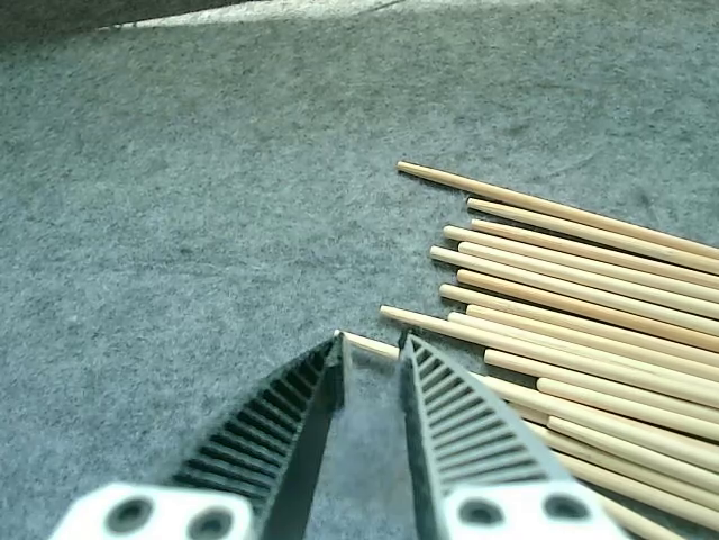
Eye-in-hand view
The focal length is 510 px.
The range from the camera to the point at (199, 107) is 12 inches.
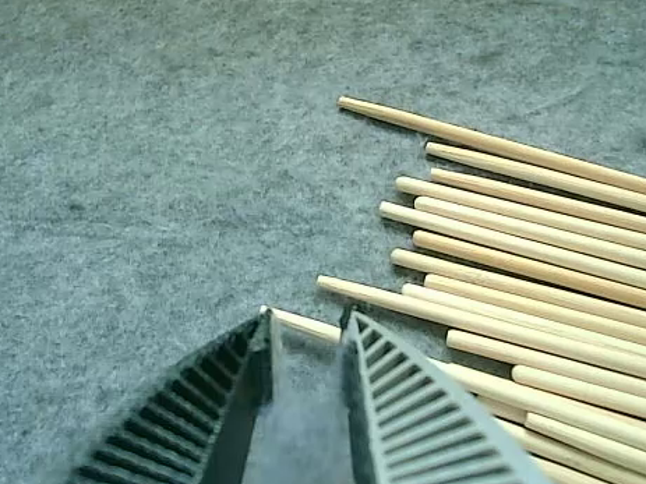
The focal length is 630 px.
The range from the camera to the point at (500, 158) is 9 inches.
